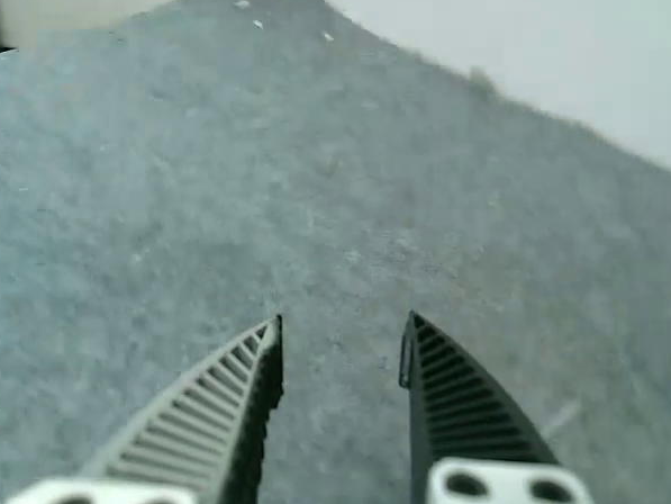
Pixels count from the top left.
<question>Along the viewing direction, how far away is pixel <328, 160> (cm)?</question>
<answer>31.9 centimeters</answer>
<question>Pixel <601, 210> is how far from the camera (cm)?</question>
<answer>31.8 centimeters</answer>
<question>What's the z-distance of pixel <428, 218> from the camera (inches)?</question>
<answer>11.5 inches</answer>
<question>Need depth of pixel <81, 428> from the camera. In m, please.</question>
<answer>0.194 meters</answer>
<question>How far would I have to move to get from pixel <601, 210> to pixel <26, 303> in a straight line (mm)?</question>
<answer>319 millimeters</answer>
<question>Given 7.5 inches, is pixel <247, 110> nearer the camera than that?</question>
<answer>No</answer>
